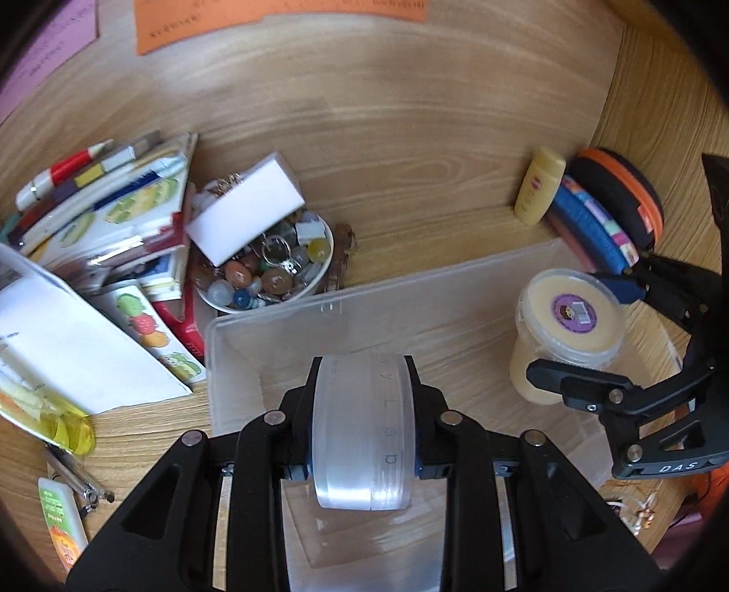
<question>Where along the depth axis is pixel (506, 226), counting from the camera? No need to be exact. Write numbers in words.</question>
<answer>twelve inches</answer>
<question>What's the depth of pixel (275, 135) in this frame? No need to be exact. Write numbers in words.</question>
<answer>seven inches</answer>
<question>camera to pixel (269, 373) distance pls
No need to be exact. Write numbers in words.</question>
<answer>eight inches</answer>
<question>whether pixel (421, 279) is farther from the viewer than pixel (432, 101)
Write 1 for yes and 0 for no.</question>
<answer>0</answer>
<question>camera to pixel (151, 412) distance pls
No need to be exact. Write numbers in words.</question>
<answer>six inches</answer>
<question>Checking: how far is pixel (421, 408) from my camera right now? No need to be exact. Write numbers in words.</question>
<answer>three inches</answer>
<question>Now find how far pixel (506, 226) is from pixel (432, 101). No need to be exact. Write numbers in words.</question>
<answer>seven inches</answer>
